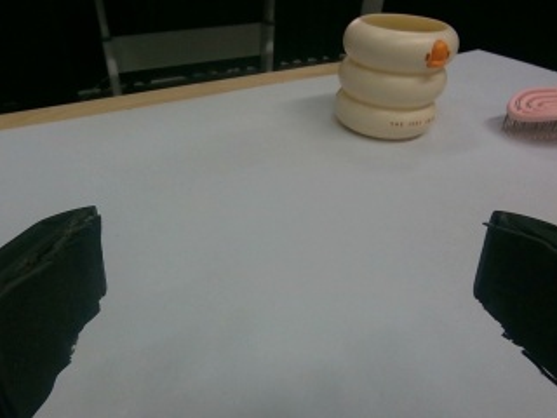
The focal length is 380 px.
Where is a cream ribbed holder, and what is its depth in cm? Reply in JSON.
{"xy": [401, 47], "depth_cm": 31.8}
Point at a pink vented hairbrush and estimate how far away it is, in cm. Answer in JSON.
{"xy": [552, 112], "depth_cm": 36.7}
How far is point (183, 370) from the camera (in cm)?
18.1
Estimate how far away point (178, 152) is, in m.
0.346
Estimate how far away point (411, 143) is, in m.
0.369
